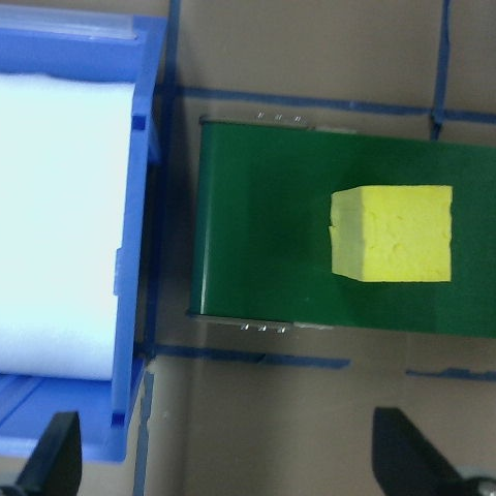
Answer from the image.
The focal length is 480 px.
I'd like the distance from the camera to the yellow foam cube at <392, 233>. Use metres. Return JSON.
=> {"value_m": 0.309}
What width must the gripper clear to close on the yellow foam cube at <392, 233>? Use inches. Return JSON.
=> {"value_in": 3.3}
